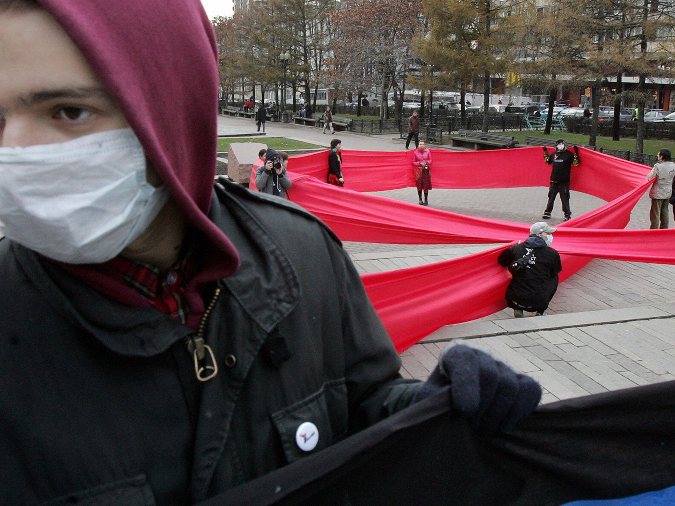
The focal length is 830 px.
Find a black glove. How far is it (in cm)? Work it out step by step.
Location: (482, 389)
Edges: (435, 370), (532, 409)
Span in pixels = √((532 - 435)² + (409 - 370)²) = 105 px
True span ≈ 9.8 cm
Depth = focal length × true span / span in pixels = 830 × 9.8 / 105 = 77.5 cm
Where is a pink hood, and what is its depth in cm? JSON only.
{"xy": [103, 21], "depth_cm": 59.2}
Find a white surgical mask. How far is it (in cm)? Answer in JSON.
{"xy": [72, 195], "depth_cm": 63.0}
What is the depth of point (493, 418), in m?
0.792
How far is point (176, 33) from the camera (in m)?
0.632
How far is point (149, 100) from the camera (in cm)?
62.0
